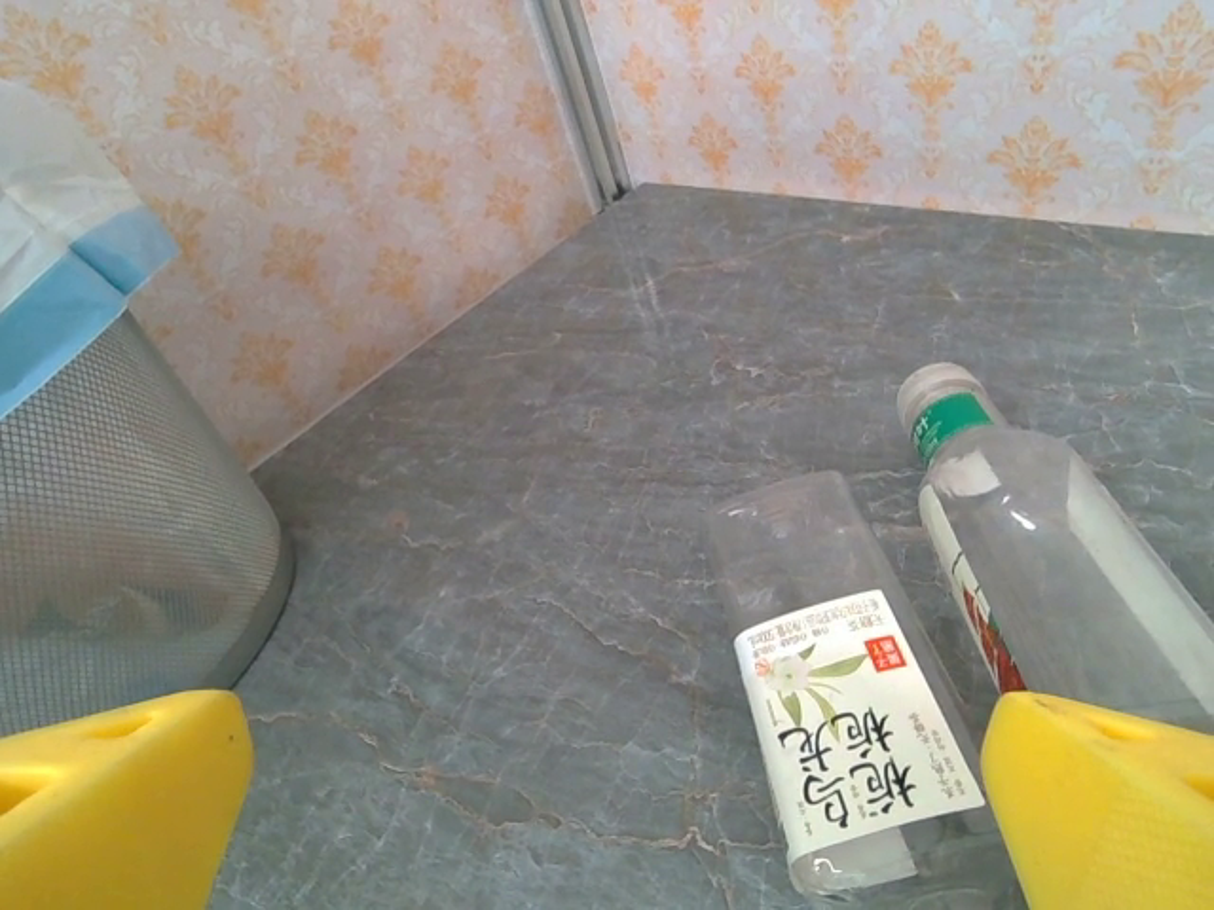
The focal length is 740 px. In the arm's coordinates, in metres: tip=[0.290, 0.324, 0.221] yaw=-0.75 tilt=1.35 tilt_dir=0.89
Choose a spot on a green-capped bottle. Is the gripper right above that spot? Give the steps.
Green-capped bottle: at (1025, 569)
Going straight down, the gripper lands: below the picture
Gap right in the picture ≈ 0.104 m
Gap up in the picture ≈ 0.119 m
Picture right, in the arm's axes = (cos(yaw), sin(yaw)) = (cos(-0.75), sin(-0.75)) = (0.732, -0.682)
Picture up, in the arm's axes = (-sin(yaw), cos(yaw)) = (0.682, 0.732)
Move = gap right * picture right + gap up * picture up = 0.104 * (0.732, -0.682) + 0.119 * (0.682, 0.732) = (0.157, 0.016) m
Target = tip + move = (0.290, 0.324) + (0.157, 0.016) = (0.447, 0.340) m
Distance to move = sqrt(0.157^2 + 0.016^2) = 0.158 m
Lined up (within 0.02 m)? 0.158 >= 0.02, so no
